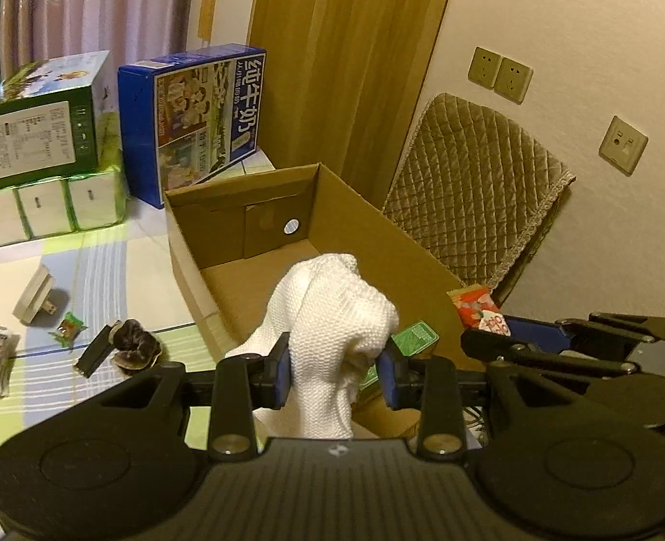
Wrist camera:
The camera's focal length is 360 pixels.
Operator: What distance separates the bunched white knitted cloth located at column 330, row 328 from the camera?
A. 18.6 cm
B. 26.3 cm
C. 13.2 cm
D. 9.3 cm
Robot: C
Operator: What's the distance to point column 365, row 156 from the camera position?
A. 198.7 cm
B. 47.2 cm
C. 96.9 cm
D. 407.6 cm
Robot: C
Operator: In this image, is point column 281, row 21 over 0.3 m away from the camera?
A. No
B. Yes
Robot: B
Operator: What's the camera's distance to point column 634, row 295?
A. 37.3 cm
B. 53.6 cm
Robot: B
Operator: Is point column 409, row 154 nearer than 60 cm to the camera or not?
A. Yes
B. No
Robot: B
